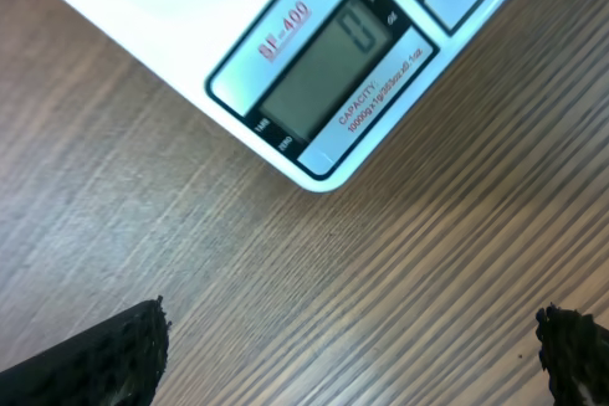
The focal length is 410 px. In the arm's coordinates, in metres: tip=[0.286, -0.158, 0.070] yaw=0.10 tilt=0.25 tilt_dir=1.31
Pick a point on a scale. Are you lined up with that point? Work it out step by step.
Scale: at (303, 46)
Going straight down, the gripper lands at: (345, 217)
Gap right in the image ≈ -0.016 m
Gap up in the image ≈ 0.070 m
Image right, in the arm's axes = (cos(yaw), sin(yaw)) = (cos(0.10), sin(0.10)) = (0.995, 0.100)
Image up, in the arm's axes = (-sin(yaw), cos(yaw)) = (-0.100, 0.995)
Move = gap right × image right + gap up × image up = -0.016 × (0.995, 0.100) + 0.070 × (-0.100, 0.995) = (-0.023, 0.068) m
New position = tip + move = (0.286, -0.158) + (-0.023, 0.068) = (0.263, -0.090) m
Length of the move = √((-0.023)² + 0.068²) = 0.072 m
Lined up (within 0.02 m)? 0.072 ≥ 0.02, so no
